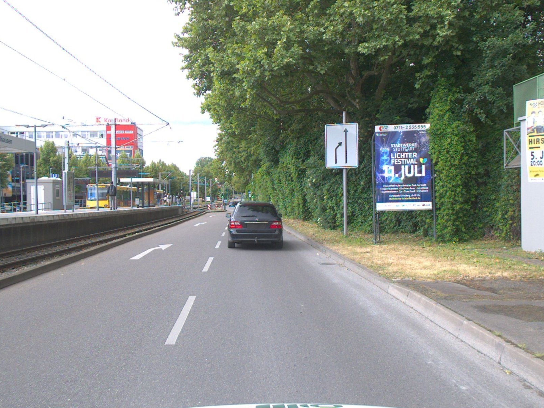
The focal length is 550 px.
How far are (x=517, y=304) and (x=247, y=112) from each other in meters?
28.7

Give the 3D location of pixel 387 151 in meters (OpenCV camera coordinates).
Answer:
(3.74, -1.64, 17.87)

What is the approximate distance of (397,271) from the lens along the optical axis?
1072cm

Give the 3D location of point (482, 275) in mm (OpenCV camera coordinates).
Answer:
(3777, 1227, 9870)

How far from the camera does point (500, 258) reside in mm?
12150

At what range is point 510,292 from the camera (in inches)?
320

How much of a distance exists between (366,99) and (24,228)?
15.0 metres

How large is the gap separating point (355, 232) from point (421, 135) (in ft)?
18.9

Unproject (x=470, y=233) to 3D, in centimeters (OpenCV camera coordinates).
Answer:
(624, 89, 1733)

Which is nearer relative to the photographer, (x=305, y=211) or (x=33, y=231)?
(x=33, y=231)

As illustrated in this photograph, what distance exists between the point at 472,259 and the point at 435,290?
13.8 feet

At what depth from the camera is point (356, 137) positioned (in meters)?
20.9

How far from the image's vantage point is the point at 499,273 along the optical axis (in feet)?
31.8

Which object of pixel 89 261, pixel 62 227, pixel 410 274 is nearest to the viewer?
pixel 410 274

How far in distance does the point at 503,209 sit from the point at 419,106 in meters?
7.09

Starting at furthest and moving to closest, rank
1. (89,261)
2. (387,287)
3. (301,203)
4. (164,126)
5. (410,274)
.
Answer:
(164,126) → (301,203) → (89,261) → (410,274) → (387,287)

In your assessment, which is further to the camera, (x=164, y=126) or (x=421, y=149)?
(x=164, y=126)

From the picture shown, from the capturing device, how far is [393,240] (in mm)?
18459

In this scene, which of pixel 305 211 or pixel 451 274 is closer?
pixel 451 274

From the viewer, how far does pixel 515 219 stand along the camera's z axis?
16615mm

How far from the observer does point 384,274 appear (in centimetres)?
1023

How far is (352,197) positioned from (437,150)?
20.9 ft

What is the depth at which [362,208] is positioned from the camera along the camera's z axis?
23135 millimetres
